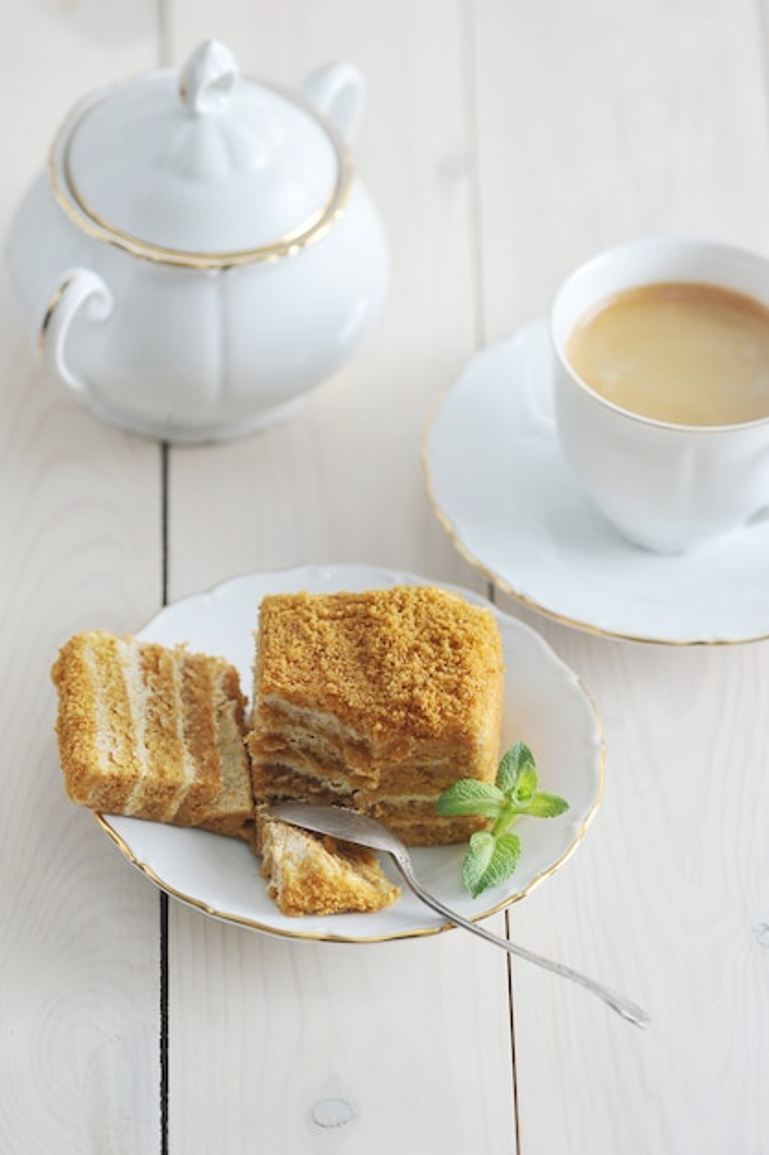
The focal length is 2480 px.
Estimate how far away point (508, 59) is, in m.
1.015
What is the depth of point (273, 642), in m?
0.740
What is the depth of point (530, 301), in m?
0.931
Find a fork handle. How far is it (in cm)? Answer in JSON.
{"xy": [524, 952], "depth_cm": 70.7}
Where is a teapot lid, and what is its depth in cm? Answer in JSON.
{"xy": [200, 166], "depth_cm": 80.9}
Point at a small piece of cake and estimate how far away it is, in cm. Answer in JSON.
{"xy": [377, 703], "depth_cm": 72.3}
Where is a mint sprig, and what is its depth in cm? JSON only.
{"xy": [502, 814], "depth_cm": 73.3}
